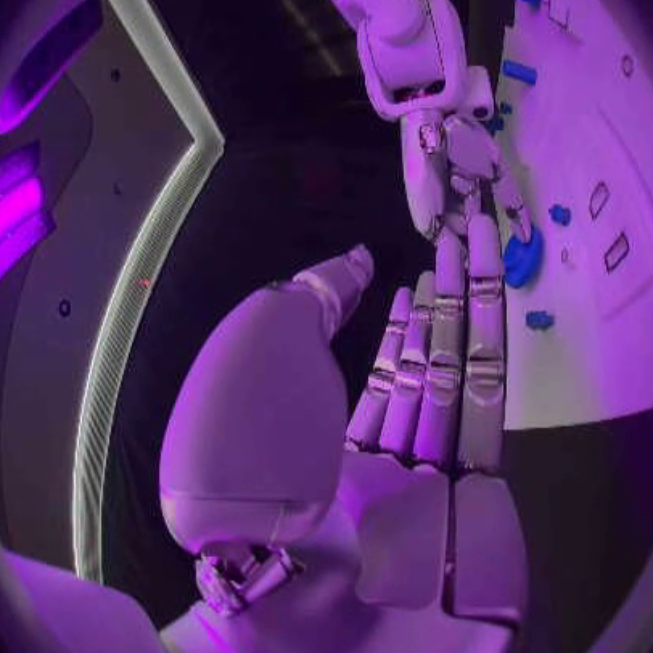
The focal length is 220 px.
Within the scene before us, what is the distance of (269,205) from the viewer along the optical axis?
1.05 metres

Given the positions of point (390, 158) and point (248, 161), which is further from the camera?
point (248, 161)

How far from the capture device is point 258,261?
0.96 metres

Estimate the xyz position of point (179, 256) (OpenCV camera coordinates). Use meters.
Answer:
(-1.006, -0.378, 1.257)

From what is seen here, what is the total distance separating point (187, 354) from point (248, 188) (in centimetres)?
84.3

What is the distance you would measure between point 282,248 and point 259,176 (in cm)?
56.4

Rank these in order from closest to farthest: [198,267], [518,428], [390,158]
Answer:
[518,428]
[390,158]
[198,267]

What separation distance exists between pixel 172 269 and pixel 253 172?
0.74 meters

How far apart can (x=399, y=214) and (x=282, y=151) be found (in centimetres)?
86.3

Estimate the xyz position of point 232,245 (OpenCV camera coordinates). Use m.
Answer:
(-0.503, -0.345, 1.066)

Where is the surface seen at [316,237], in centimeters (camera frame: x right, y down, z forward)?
(-4.5, -30.0, 88.1)

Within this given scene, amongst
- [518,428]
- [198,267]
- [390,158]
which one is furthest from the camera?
[198,267]

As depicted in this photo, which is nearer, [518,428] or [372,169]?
[518,428]

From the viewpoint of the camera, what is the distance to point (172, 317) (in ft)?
3.58

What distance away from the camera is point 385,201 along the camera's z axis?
81.1 centimetres

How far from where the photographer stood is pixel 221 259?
107.0cm

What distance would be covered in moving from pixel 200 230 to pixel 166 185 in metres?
0.62

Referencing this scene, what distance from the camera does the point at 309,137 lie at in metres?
1.12

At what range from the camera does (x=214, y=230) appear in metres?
1.18

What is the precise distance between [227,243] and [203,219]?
41.9 centimetres

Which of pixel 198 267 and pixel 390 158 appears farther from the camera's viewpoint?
pixel 198 267

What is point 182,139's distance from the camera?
1373 mm

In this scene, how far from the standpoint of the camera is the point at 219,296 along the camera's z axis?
3.260 ft
